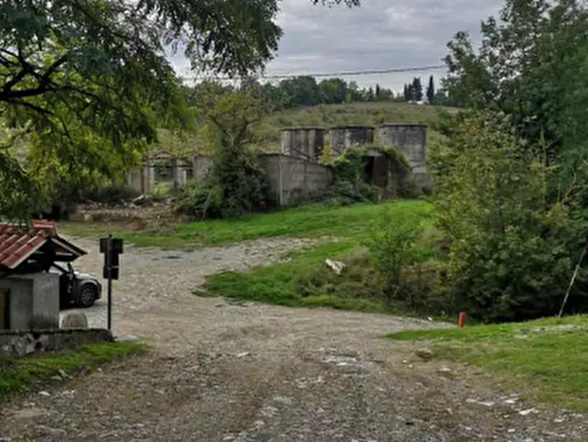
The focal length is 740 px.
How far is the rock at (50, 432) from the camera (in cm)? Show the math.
Opposite edges: (37, 434), (67, 434)
Real span: about 29.2 cm
Span in pixels = 67 - 37 = 30 px
Distance = focal length * real span / span in pixels = 740 * 29.2 / 30 = 720.3 cm
